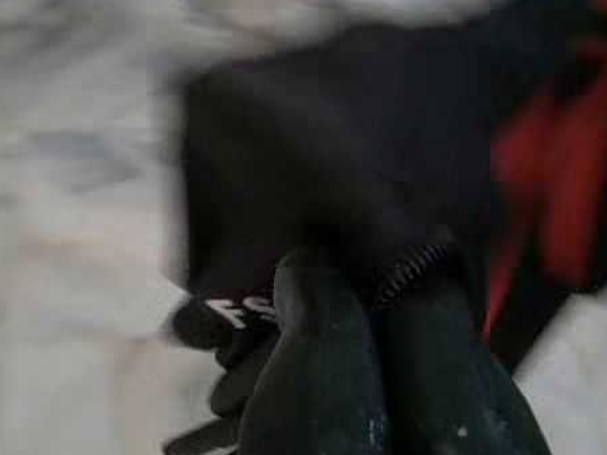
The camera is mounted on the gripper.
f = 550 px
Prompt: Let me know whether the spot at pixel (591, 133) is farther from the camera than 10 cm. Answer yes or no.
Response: Yes

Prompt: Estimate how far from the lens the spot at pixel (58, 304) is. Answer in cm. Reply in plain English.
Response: Estimated at 80.6 cm.

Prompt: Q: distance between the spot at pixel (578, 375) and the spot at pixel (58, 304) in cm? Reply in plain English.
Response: About 81.4 cm.

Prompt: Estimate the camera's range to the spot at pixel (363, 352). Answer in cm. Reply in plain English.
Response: I'd say 6.4 cm.

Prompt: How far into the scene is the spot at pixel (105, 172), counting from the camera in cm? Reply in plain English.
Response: 88.5 cm.

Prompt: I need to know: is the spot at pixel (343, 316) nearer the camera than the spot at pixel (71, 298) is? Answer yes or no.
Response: Yes

